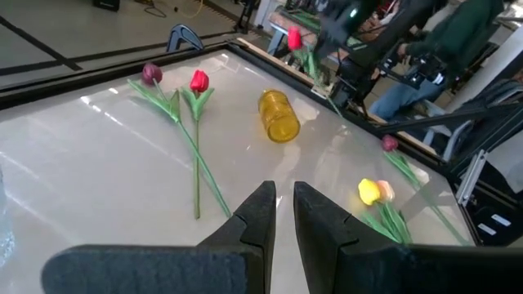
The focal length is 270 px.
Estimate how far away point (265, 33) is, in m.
4.40
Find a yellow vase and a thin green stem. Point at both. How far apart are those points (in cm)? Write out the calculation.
Yellow vase: at (280, 121), depth ≈ 47.3 cm
Thin green stem: at (221, 200), depth ≈ 34.0 cm
Difference in the image plane ≈ 14.4 cm
Depth difference = 47.3 - 34.0 = 13.3 cm
Straight-line distance = sqrt(difference in the image plane^2 + depth difference^2) = sqrt(14.4^2 + 13.3^2) = 19.6 cm
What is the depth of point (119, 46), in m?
2.32
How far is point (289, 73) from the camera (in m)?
0.80
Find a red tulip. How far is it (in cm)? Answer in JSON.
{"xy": [198, 85], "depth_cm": 49.9}
